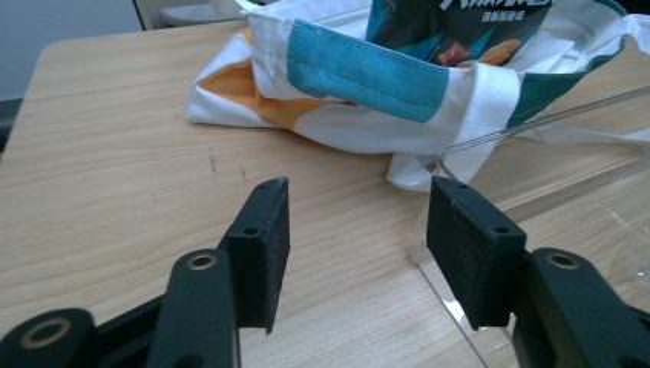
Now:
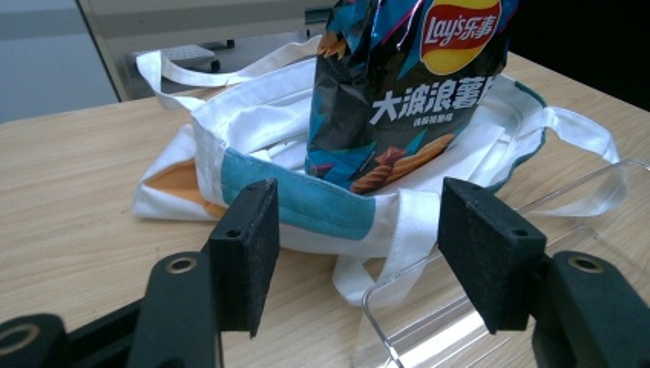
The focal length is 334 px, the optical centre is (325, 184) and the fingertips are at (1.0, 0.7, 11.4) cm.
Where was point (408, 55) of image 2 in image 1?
out of view
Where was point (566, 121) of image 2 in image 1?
[648, 30]
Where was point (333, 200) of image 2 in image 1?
[404, 71]
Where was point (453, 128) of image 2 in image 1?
[521, 33]
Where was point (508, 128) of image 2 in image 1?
[577, 43]
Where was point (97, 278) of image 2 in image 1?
[155, 168]
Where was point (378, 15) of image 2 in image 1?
out of view
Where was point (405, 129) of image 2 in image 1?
[473, 24]
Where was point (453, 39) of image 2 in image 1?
out of view
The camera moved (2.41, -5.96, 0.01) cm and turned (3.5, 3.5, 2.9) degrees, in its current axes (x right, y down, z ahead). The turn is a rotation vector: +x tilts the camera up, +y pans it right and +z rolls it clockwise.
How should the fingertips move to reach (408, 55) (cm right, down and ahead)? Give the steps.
Match in image 1: out of view, so can't triangulate
Depth ≈ 19.4 cm
Right of the camera = (x − centre x) × depth / focal length = (408 − 325) × 19.4 / 334 = 4.8 cm
Down from the camera = (y − centre y) × depth / focal length = (55 − 184) × 19.4 / 334 = -7.5 cm
Offset = (right, down, depth) − fingertips = (4.8, -7.5, 19.4) − (1.0, 0.7, 11.4) = (3.8, -8.2, 8.0) cm
Between the fingers? no
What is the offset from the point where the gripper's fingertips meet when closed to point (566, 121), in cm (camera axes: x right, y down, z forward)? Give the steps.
Match in image 1: (648, 30)
Lens distortion: small
Corrected for the turn = (648, 30) rotated by (-3.5, -3.5, -2.9) degrees = (596, 47)
Shift in y = 47 − 121 = -74 px
Pixels from centre = 47 − 184 = -137 px
Depth = (focal length × move down − pixels from centre × move ahead) / shift = (334 × (-5.96) − (-137) × 0.01) / (-74) = (-1990.64 − (-1.37)) / (-74) = -1989.27 / (-74) = 26.9 cm
Right of the camera ≈ 19.6 cm
Down from the camera ≈ -5.1 cm
Offset = (right, down, depth) − fingertips = (19.6, -5.1, 26.9) − (1.0, 0.7, 11.4) = (18.6, -5.8, 15.5) cm
Between the fingers? no
